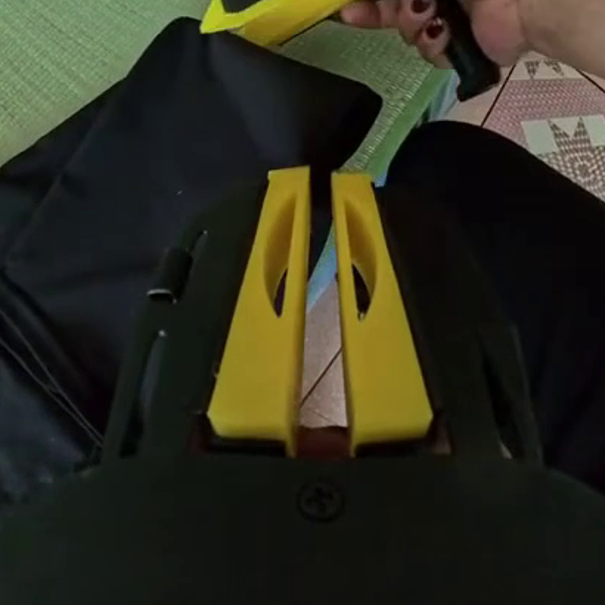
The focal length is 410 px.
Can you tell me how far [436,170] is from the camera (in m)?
0.30

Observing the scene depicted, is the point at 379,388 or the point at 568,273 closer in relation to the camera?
the point at 379,388

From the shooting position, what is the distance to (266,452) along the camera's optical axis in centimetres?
7.1

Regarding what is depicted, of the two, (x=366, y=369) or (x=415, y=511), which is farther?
(x=366, y=369)

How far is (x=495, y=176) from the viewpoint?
0.28 metres

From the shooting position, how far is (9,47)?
1.120ft

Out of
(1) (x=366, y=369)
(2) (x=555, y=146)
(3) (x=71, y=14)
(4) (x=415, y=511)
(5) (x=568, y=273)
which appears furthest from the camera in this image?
(2) (x=555, y=146)

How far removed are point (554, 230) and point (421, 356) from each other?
0.24m

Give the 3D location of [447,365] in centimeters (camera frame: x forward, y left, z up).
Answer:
(7.5, -2.6, -1.2)

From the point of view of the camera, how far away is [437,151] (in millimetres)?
309

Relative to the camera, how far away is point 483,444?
6.5 centimetres

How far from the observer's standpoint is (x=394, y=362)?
7.7cm

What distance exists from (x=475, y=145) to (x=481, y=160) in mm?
17

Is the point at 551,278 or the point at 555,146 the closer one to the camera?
the point at 551,278

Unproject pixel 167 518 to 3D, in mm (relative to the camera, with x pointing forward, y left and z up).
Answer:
(55, 19, -31)

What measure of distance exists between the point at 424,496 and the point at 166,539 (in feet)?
0.12

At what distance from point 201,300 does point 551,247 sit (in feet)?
0.84

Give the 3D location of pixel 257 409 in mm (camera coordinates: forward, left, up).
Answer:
(72, 8, -19)

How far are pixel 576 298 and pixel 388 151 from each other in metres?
0.19

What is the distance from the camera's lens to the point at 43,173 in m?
0.31

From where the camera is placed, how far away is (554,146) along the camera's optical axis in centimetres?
103.6

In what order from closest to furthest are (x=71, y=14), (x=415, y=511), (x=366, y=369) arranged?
(x=415, y=511) → (x=366, y=369) → (x=71, y=14)

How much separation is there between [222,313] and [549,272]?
0.25m
